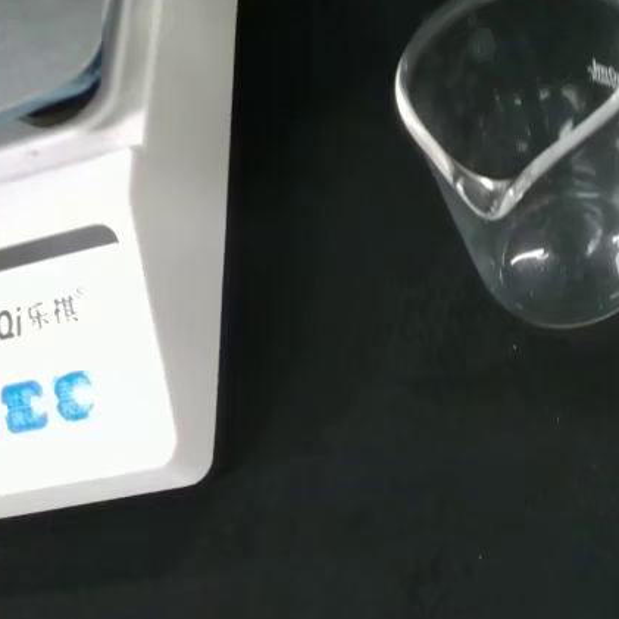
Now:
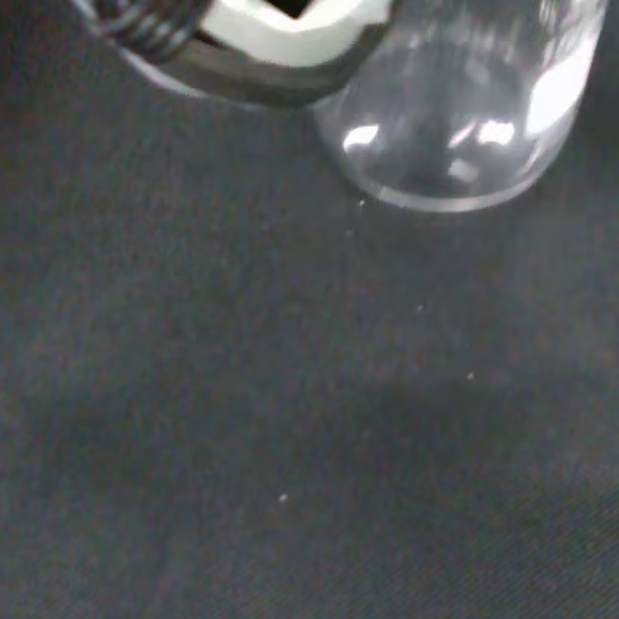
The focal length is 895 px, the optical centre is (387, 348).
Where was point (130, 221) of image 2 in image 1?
[370, 376]
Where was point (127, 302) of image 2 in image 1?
[375, 433]
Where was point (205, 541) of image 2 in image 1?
[436, 587]
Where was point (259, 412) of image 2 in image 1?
[460, 501]
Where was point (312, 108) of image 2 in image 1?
[476, 274]
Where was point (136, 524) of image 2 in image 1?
[397, 578]
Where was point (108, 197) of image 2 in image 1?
[355, 361]
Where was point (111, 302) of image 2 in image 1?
[365, 434]
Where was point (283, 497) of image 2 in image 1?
[479, 557]
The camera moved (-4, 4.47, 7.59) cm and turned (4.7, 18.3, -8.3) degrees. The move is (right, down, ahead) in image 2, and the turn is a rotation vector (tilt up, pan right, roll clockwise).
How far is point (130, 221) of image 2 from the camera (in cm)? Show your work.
Same point in image 1: (370, 376)
Lens distortion: small
Without the rotation = (370, 376) rotated by (-4.7, -18.3, 8.3) degrees = (62, 429)
Parallax in y = 429 - 221 = 208 px
Pixels from centre = 429 - 348 = 81 px
Depth = (focal length * move down - pixels from centre * move ahead) / parallax = (895 * 4.47 - 81 * 7.59) / 208 = (4000.65 - 614.79) / 208 = 3385.86 / 208 = 16.3 cm
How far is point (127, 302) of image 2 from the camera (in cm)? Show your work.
Same point in image 1: (375, 433)
Lens distortion: small
Without the rotation = (375, 433) rotated by (-4.7, -18.3, 8.3) degrees = (57, 491)
Parallax in y = 491 - 302 = 189 px
Pixels from centre = 491 - 348 = 143 px
Depth = (focal length * move down - pixels from centre * move ahead) / parallax = (895 * 4.47 - 143 * 7.59) / 189 = (4000.65 - 1085.37) / 189 = 2915.28 / 189 = 15.4 cm
